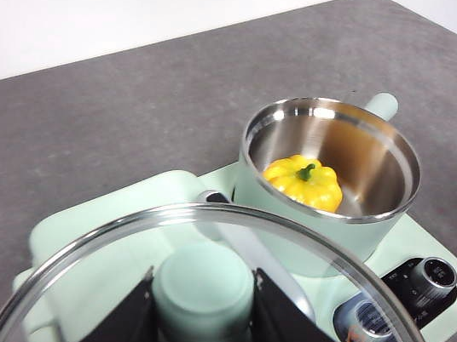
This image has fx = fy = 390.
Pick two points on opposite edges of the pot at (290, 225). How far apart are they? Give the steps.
Real size ≈ 15.2 cm
Edge pixels: (251, 120), (415, 195)
Size in pixels = sqrt((415 - 251)^2 + (195 - 120)^2) = 180 px
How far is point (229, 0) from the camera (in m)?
0.768
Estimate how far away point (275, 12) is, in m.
0.856
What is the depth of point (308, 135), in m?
0.398
